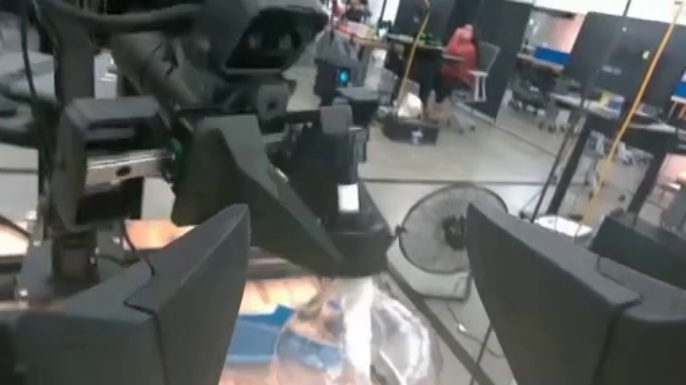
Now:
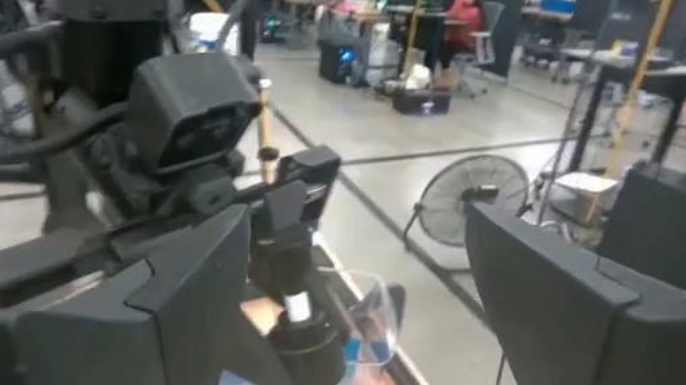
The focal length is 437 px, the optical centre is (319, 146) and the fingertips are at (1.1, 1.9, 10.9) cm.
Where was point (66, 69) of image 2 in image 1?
out of view
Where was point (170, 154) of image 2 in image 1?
[241, 51]
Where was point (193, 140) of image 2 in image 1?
[260, 46]
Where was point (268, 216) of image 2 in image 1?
[318, 125]
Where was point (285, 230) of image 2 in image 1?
[333, 134]
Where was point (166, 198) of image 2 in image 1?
[228, 97]
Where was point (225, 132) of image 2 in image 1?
[287, 47]
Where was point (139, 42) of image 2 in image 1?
out of view
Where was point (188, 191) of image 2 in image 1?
[250, 90]
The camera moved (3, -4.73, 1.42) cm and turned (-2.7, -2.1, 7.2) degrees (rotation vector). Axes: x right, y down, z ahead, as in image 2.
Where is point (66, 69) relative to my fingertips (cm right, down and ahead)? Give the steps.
In image 1: out of view, so can't triangulate
Depth by eye: about 22.5 cm
Right of the camera: about -13.2 cm
Down from the camera: about -4.0 cm
From the fingertips = (right, down, depth) - fingertips = (-13.2, -4.0, 22.5) - (1.1, 1.9, 10.9) = (-14.3, -5.9, 11.6) cm
Is that point where the fingertips would close? no
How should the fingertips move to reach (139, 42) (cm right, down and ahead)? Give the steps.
In image 1: out of view, so can't triangulate
Depth by eye: about 22.2 cm
Right of the camera = (x - centre x) * depth / focal length = (139 - 319) * 22.2 / 437 = -9.1 cm
Down from the camera = (y - centre y) * depth / focal length = (42 - 146) * 22.2 / 437 = -5.3 cm
From the fingertips = (right, down, depth) - fingertips = (-9.1, -5.3, 22.2) - (1.1, 1.9, 10.9) = (-10.2, -7.2, 11.3) cm
Is that point where the fingertips would close? no
